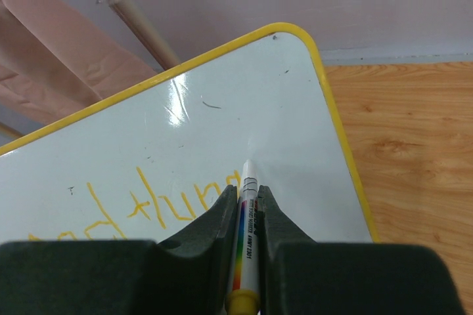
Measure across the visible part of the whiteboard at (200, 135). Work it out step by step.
Physical size ≈ 23.9 cm
Endpoints: (16, 140), (337, 132)
Size in pixels = √((337 − 16)² + (140 − 132)²) = 321 px
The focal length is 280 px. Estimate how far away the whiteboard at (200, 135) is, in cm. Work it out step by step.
Distance from the camera = focal length × physical size ÷ size in pixels = 280 × 23.9 ÷ 321 = 20.8 cm
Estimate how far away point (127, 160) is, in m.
0.214
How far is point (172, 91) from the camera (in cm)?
19.8
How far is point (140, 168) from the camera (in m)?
0.216
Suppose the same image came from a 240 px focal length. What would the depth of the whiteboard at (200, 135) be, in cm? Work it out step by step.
Distance from the camera = focal length × physical size ÷ size in pixels = 240 × 23.9 ÷ 321 = 17.9 cm
